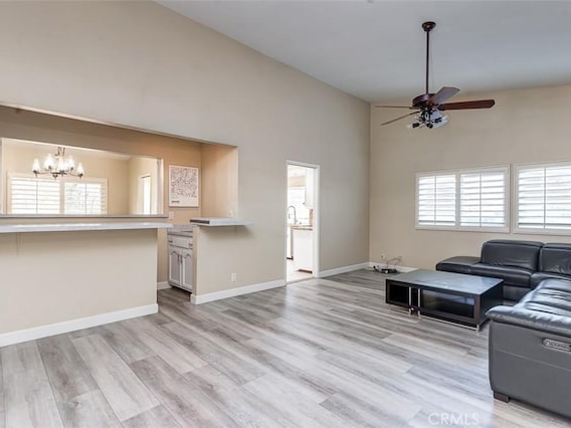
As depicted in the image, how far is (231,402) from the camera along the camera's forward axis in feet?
7.19

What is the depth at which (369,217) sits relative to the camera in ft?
23.9

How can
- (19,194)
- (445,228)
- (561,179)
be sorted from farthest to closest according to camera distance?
(445,228)
(561,179)
(19,194)

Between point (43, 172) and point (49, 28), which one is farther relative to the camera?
point (43, 172)

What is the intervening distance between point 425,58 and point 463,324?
361 centimetres

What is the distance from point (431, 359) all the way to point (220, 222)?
2.94m

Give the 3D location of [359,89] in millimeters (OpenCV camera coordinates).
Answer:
(1460, -2446, 6297)

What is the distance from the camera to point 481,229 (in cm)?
568

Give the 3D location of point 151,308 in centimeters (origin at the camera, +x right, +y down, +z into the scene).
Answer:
(-166, 118, 402)

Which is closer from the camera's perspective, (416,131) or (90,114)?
(90,114)

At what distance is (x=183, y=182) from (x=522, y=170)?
18.7ft

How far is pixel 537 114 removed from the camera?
17.0 feet

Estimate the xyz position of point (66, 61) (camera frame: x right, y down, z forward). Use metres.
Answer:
(-2.19, -1.53, 3.26)

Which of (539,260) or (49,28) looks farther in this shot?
(539,260)

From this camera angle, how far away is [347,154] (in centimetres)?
667

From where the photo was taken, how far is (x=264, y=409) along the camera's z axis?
2.12 metres

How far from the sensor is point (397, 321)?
3.76 metres

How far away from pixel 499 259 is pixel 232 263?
416 cm

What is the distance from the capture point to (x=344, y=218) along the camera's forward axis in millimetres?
6638

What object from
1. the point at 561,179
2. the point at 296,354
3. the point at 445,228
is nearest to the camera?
the point at 296,354

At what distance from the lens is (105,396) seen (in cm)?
226

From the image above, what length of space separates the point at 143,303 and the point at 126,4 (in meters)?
3.48

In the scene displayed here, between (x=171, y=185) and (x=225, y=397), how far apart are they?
3.84 metres
